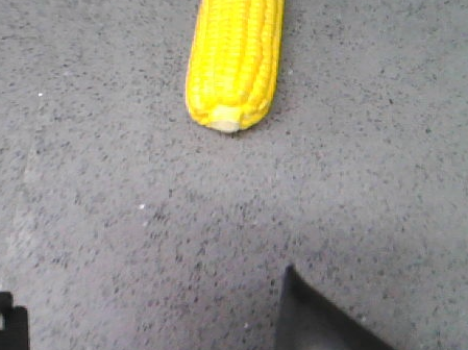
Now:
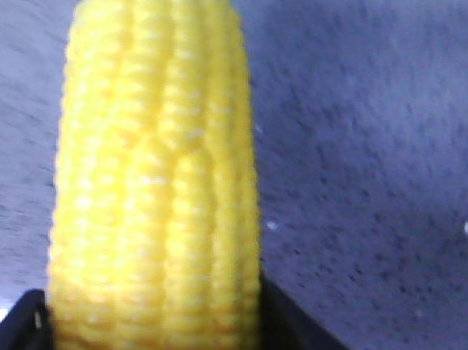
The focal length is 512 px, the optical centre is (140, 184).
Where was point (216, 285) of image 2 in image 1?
moved
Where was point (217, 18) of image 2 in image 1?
out of view
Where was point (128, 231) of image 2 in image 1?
out of view
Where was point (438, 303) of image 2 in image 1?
[361, 51]
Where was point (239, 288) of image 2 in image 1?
moved
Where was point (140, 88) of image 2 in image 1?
out of view
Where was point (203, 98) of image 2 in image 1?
out of view
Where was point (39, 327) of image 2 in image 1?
on the gripper
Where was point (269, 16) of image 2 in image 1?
out of view
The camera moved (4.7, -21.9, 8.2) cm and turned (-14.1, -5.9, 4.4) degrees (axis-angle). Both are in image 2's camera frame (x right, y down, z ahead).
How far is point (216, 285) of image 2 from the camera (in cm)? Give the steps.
Same point in image 1: it moved, so can't triangulate
Depth ~ 8.9 cm
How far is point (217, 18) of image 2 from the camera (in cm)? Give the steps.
Same point in image 1: out of view, so can't triangulate
Depth ~ 10.2 cm
